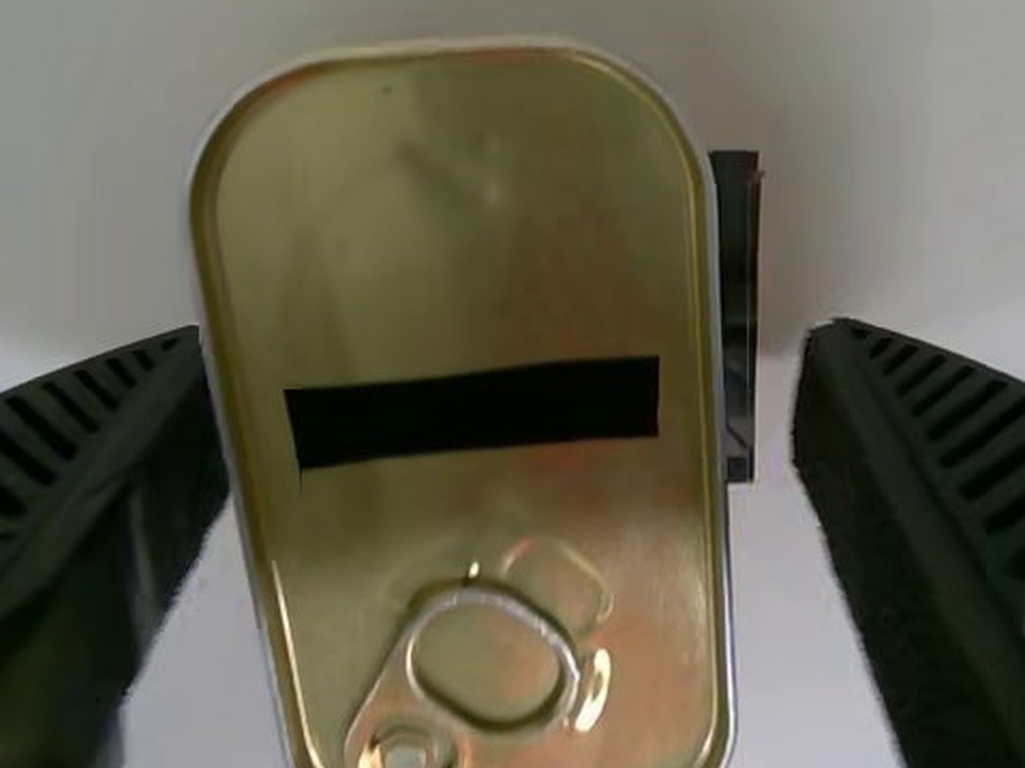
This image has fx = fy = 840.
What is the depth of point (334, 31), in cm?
12.9
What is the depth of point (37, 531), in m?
0.077
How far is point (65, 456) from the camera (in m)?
0.091
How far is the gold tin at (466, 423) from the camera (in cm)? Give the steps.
Actual span ≈ 5.8 cm
Edges: (224, 432), (724, 415)
Span in the image = √((724 − 224)² + (432 − 415)²) = 500 px
Depth = focal length × actual span ÷ span in the image = 840 × 5.8 ÷ 500 = 9.7 cm
